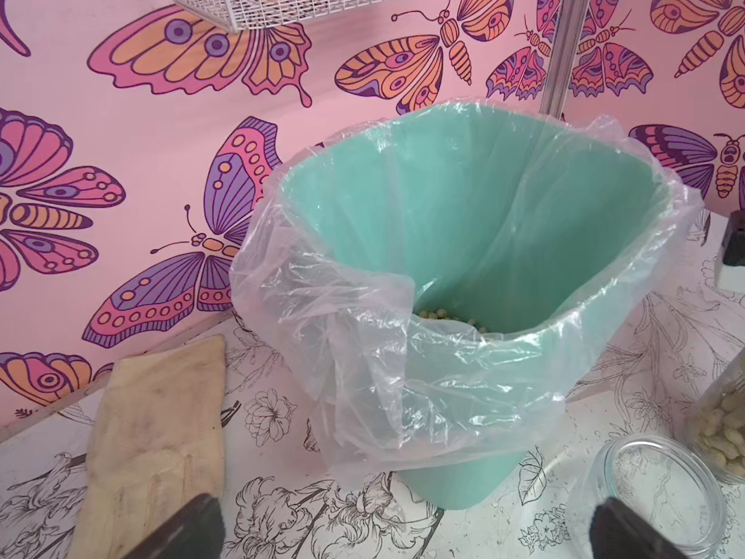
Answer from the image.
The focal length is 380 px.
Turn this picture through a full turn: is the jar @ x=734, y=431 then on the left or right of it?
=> right
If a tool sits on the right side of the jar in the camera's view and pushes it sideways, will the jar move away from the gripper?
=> no
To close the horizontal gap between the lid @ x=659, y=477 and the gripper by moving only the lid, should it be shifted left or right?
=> left
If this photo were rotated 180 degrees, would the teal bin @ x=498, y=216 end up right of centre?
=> no
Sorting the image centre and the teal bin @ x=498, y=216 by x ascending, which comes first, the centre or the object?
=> the centre
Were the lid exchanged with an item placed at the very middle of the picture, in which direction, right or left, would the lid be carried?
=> left
